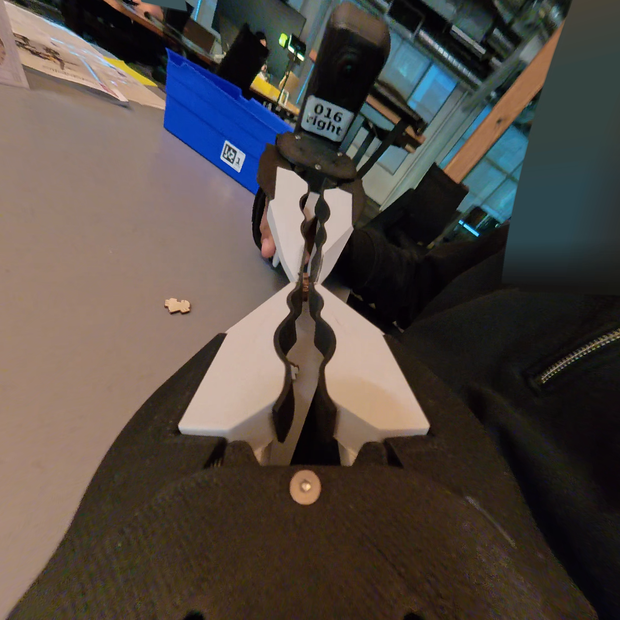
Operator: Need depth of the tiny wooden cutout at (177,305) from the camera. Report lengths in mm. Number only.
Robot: 191
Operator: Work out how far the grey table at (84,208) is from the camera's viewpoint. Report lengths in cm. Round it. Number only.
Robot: 21
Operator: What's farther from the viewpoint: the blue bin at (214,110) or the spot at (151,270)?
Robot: blue bin at (214,110)
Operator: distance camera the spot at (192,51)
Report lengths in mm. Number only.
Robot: 1780
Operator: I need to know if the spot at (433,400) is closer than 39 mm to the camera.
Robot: No
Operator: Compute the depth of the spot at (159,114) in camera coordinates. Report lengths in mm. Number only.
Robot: 480
